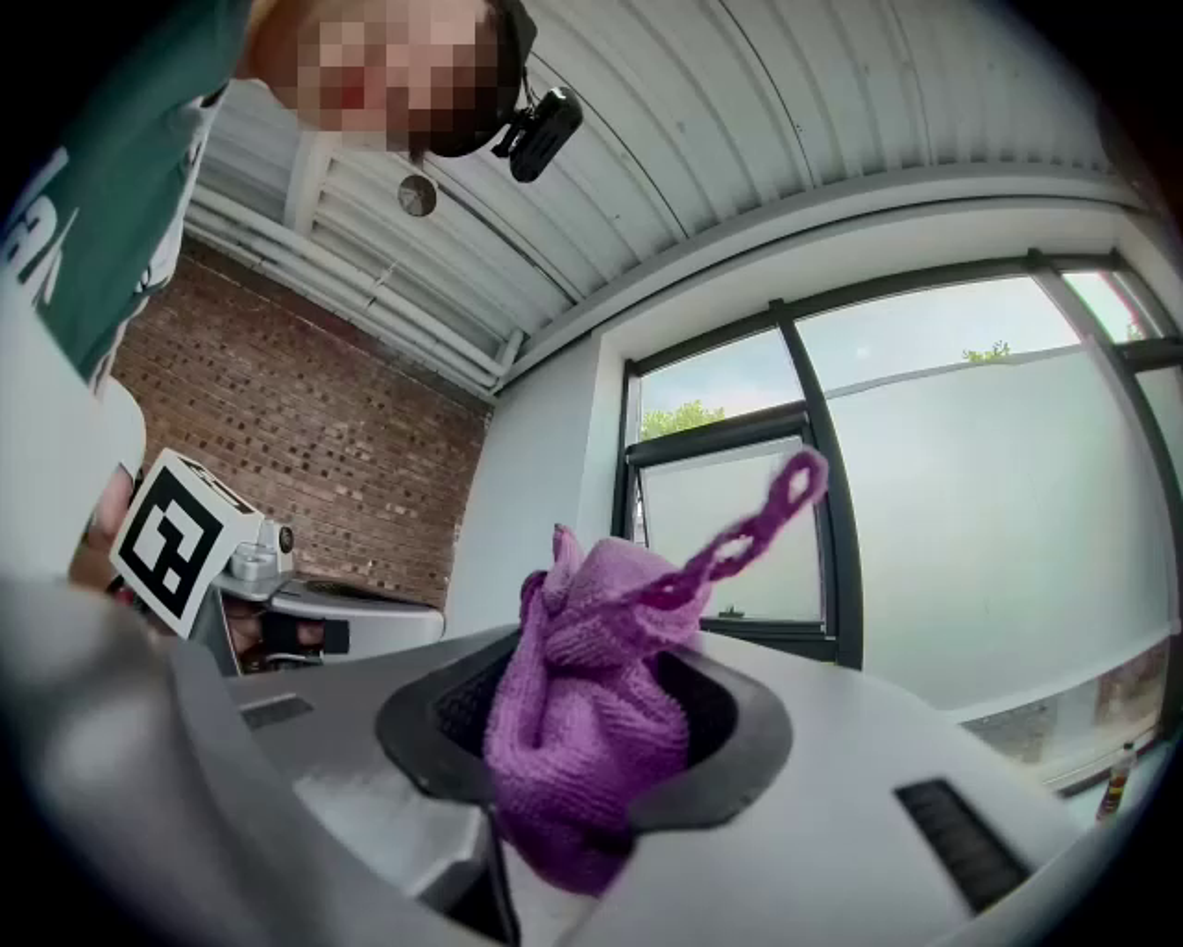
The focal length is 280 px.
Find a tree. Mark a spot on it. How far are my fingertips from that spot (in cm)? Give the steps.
Where the fingertips would meet: pixel (574, 611), depth ~ 10.7 cm
Tree: pixel (688, 415), depth ~ 144.9 cm
Forward = object depth - fingertip depth = 144.9 - 10.7 = 134.2 cm
Right of the fingertips ~ 52.9 cm
Down from the fingertips ~ -40.6 cm
Straight-line distance = sqrt(forward**2 + right**2 + down**2) = sqrt(134.2**2 + 52.9**2 + (-40.6)**2) = 149.9 cm
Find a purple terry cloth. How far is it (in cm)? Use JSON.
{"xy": [585, 731], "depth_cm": 6.0}
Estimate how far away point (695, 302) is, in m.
1.275
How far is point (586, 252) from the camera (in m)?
1.364
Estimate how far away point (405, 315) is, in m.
1.400
